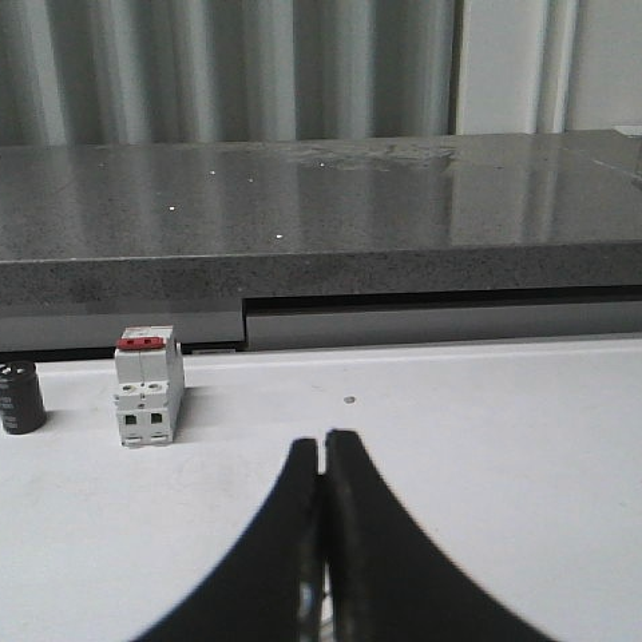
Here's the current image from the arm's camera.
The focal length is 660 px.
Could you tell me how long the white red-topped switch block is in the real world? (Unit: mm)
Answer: 82 millimeters
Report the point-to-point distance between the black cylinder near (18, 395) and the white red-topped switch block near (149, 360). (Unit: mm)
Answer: 100 millimeters
